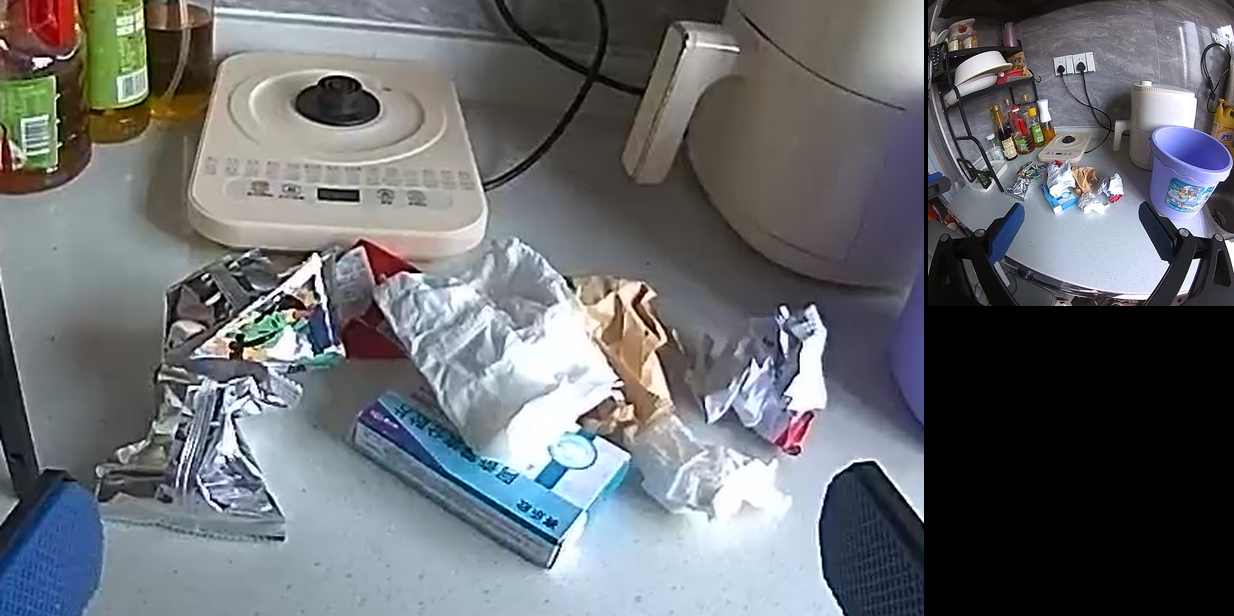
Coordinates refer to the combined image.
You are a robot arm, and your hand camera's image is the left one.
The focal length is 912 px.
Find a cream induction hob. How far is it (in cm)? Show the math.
Location: (333, 150)
Edges: (199, 142), (476, 166)
Size in the image = √((476 - 199)² + (166 - 142)²) = 278 px
Physical size ≈ 17.2 cm
Depth = focal length · physical size / size in the image = 912 · 17.2 / 278 = 56.4 cm
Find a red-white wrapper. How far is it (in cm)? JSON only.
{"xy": [769, 378], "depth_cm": 41.2}
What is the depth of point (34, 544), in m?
0.09
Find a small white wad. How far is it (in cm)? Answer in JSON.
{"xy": [701, 470], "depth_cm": 38.3}
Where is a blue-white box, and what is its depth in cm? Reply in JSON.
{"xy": [488, 475], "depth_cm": 36.7}
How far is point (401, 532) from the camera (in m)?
0.36
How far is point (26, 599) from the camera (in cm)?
8.9
